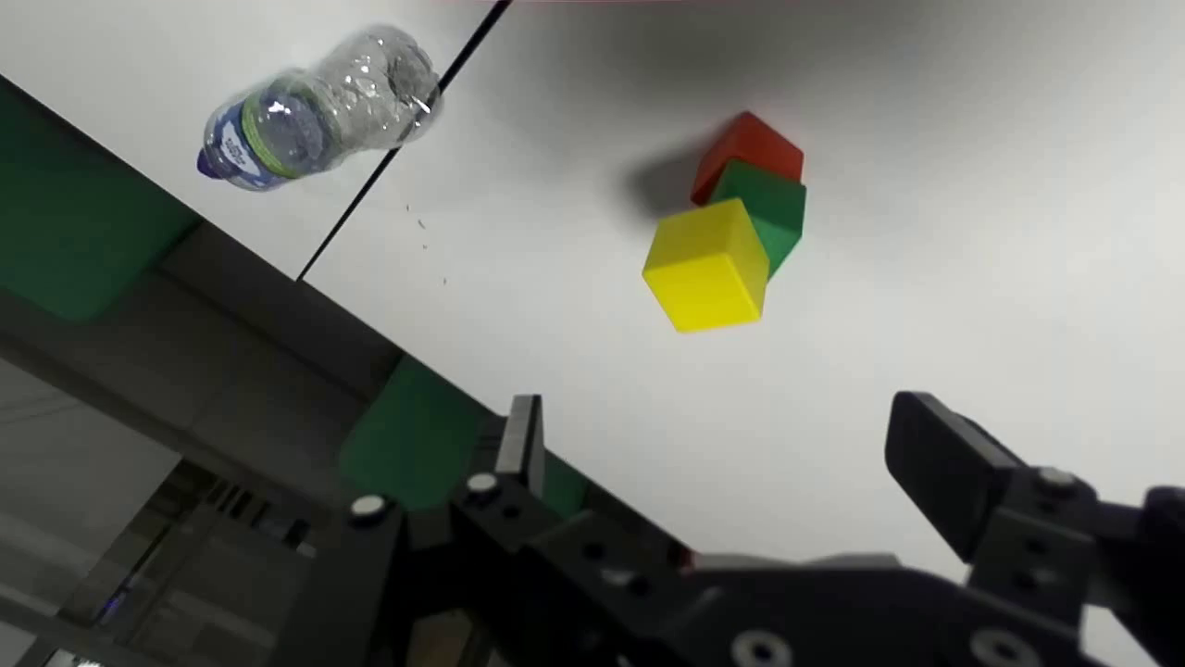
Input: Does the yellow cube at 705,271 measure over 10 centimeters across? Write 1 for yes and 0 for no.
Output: 0
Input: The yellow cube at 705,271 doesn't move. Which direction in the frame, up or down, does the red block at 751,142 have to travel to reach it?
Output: Down
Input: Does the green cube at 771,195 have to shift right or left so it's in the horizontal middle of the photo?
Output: Left
